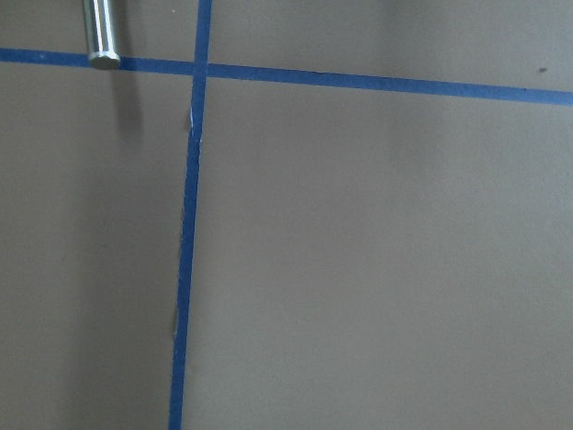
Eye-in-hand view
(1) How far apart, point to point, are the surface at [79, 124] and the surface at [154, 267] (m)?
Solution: Just about 0.122 meters.
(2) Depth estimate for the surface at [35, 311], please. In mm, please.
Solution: It's 324 millimeters away.
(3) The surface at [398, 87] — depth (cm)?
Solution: About 32.2 centimeters.
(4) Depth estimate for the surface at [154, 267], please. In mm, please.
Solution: Roughly 324 millimeters.
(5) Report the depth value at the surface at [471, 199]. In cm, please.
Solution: Approximately 32.5 centimeters.
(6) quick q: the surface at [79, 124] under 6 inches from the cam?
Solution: No
